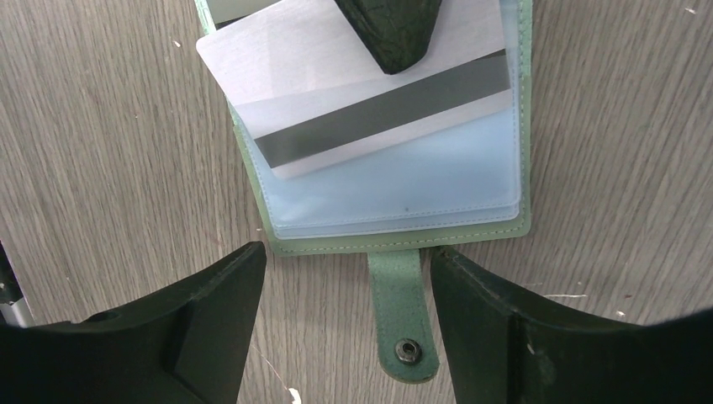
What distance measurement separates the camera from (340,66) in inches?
4.35

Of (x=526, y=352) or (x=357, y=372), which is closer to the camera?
(x=526, y=352)

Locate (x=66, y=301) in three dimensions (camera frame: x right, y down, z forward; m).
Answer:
(-0.152, 0.050, 0.190)

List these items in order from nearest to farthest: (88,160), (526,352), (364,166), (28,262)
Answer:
1. (526,352)
2. (364,166)
3. (88,160)
4. (28,262)

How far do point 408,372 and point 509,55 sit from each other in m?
0.109

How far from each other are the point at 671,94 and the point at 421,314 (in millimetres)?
109

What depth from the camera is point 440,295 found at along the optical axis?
0.135 meters

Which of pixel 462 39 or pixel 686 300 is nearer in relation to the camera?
pixel 462 39

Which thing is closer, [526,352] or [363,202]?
[526,352]

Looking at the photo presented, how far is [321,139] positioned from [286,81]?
21 mm

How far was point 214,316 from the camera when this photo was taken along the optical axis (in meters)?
0.097

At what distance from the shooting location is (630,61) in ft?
0.368

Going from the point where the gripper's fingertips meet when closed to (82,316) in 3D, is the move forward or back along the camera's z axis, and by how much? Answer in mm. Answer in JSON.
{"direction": "forward", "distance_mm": 45}

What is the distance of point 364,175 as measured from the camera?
0.422 ft

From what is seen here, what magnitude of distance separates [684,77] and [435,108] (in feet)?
0.257

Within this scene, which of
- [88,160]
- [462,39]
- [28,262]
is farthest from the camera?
[28,262]

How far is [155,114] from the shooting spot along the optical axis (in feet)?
0.459

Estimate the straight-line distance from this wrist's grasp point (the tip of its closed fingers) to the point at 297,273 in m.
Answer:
0.028

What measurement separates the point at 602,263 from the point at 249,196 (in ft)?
0.473

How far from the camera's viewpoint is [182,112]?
13.8cm

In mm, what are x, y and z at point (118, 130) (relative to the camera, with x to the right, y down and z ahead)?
(-94, -30, 145)

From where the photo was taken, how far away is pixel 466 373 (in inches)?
4.13

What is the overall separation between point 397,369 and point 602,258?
0.091 meters

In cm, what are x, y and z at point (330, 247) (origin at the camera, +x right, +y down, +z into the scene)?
(-0.9, 1.6, 14.5)

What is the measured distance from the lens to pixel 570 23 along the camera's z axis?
0.110 meters

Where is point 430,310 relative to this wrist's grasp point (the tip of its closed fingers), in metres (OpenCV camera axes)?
(0.038, 0.029, 0.014)

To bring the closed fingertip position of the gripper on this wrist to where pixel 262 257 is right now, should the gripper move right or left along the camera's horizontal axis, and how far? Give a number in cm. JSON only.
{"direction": "left", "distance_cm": 3.4}
